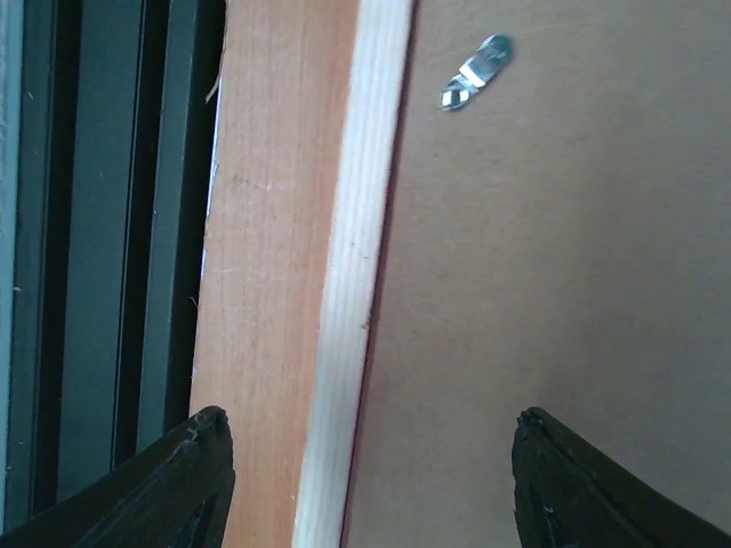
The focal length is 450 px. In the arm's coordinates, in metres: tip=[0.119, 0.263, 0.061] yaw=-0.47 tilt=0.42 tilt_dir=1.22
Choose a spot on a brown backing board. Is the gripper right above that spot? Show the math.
Brown backing board: at (556, 274)
Spot straight below the gripper: (380, 361)
Offset right in the picture: about 0.055 m
Offset up in the picture: about 0.028 m
Picture right, in the arm's axes = (cos(yaw), sin(yaw)) = (cos(-0.47), sin(-0.47)) = (0.892, -0.453)
Picture up, in the arm's axes = (-sin(yaw), cos(yaw)) = (0.453, 0.892)
Move = offset right * picture right + offset up * picture up = 0.055 * (0.892, -0.453) + 0.028 * (0.453, 0.892) = (0.062, 0.000) m
New position = tip + move = (0.119, 0.263) + (0.062, 0.000) = (0.181, 0.263) m
Distance to move = sqrt(0.062^2 + 0.000^2) = 0.062 m
Lined up (within 0.02 m)? 0.062 >= 0.02, so no
